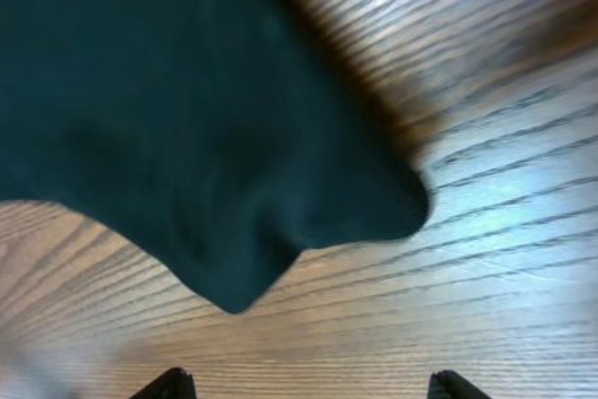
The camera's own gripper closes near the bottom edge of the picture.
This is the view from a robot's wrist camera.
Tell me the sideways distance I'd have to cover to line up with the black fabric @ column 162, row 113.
left: 55 millimeters
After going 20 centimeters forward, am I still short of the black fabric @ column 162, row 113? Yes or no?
no
